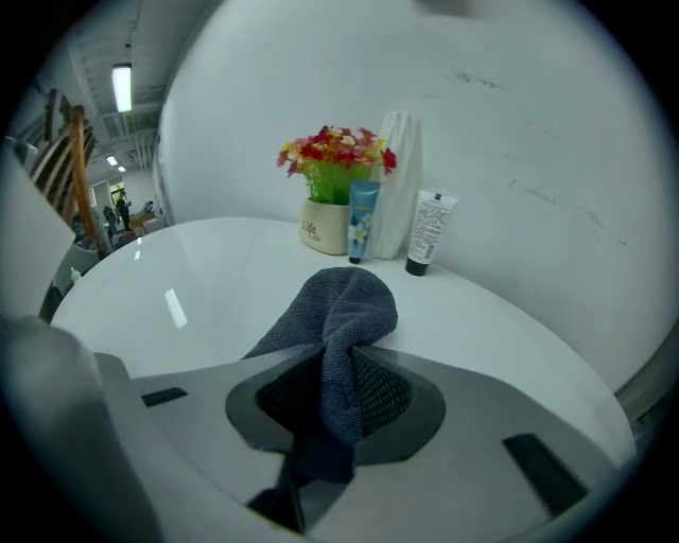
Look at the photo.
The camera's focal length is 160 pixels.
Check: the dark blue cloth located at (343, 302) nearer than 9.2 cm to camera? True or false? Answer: False.
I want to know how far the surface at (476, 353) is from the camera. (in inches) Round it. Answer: About 5 in from the camera.
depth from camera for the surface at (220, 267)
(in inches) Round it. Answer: Roughly 8 in.
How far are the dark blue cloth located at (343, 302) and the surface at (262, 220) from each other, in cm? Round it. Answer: About 40 cm, straight-line.
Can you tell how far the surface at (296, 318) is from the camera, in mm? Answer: About 124 mm from the camera.
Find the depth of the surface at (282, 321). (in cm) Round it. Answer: Roughly 12 cm.
